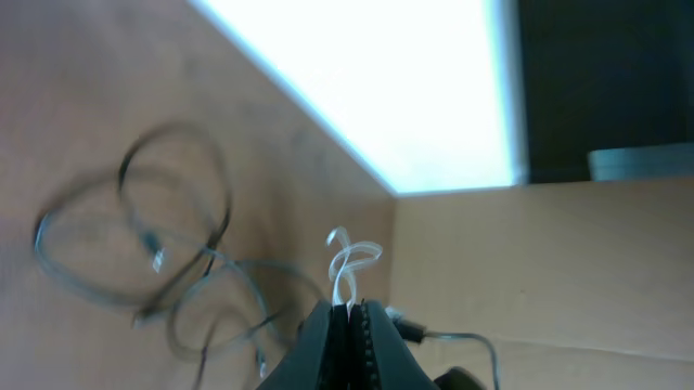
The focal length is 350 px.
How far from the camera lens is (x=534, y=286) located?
88.4cm

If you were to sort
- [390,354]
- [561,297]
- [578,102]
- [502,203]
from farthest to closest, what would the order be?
1. [578,102]
2. [502,203]
3. [561,297]
4. [390,354]

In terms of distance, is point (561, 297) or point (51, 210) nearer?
point (51, 210)

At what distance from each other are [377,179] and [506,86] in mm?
482

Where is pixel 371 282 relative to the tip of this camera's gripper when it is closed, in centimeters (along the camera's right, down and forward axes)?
(6.0, 20.0, 85.8)

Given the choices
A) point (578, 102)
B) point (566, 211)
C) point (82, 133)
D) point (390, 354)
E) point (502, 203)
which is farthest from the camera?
point (578, 102)

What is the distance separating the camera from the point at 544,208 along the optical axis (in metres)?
0.929

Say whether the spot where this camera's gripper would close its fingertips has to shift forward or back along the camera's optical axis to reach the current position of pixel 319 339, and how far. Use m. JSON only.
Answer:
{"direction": "back", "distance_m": 0.025}

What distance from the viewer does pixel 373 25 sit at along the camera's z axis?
506 millimetres

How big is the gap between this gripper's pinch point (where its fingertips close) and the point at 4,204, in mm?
359

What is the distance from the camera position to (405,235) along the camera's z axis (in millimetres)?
1091

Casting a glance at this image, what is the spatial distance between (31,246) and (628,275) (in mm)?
1053

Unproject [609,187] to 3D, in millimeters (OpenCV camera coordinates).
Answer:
(653, -19, 875)

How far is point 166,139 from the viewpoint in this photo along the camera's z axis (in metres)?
0.437

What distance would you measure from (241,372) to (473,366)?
62.3 cm

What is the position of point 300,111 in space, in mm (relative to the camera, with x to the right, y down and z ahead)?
(-97, -169, 703)

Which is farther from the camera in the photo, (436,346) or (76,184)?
(436,346)

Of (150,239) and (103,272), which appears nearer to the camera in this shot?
(103,272)

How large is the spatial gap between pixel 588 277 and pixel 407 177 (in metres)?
0.511

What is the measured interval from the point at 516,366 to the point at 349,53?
2.667ft

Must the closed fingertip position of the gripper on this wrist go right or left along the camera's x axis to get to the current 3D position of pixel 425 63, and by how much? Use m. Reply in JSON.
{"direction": "right", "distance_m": 0.125}

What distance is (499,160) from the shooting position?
86.9cm

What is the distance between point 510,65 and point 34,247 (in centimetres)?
65.1

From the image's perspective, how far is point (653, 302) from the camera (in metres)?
0.765

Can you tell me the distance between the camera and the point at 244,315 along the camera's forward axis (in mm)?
537

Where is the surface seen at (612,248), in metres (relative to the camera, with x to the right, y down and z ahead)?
(0.624, 0.126, 0.829)

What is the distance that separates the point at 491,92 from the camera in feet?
2.059
